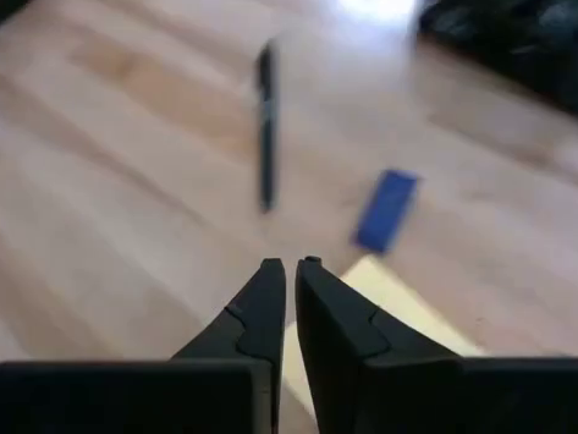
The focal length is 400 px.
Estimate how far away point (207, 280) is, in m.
0.226
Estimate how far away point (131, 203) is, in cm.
26.2
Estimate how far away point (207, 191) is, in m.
0.255
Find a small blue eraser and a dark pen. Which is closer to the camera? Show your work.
Small blue eraser: at (384, 213), depth ≈ 21.6 cm
Dark pen: at (267, 62), depth ≈ 29.6 cm
Depths: 21.6 < 29.6
Answer: small blue eraser
